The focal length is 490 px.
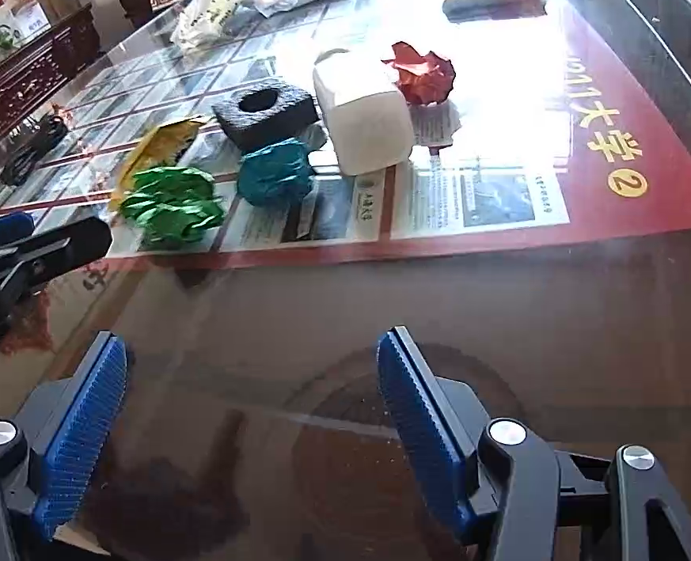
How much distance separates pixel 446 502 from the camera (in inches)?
3.03

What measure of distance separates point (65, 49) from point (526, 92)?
2034 mm

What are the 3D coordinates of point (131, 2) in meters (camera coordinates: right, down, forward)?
(-0.935, -1.259, 1.787)

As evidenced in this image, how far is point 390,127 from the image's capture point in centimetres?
27.3

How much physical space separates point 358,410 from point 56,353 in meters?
0.187

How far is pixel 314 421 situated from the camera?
0.196m

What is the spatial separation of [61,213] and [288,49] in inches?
12.16

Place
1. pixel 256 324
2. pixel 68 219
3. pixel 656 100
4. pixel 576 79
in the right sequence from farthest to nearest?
pixel 68 219 > pixel 576 79 > pixel 656 100 > pixel 256 324

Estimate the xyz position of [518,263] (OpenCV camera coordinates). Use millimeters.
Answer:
(84, -6, 225)

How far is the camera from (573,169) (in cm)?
25.5

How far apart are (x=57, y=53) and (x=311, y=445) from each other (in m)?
2.087

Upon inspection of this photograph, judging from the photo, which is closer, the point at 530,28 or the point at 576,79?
the point at 576,79

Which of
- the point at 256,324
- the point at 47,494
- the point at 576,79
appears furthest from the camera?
the point at 576,79

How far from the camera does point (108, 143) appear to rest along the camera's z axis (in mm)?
451

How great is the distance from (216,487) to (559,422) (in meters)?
0.136

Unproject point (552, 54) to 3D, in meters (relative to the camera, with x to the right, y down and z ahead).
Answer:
(0.183, -0.178, 0.352)

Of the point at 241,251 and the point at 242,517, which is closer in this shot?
the point at 242,517

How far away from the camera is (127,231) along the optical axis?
325 mm

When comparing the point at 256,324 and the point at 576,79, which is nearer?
the point at 256,324

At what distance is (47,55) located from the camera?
1560 millimetres

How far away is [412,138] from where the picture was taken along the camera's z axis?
28.2 centimetres

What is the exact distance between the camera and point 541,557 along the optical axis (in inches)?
2.18

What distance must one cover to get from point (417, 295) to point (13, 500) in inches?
7.55
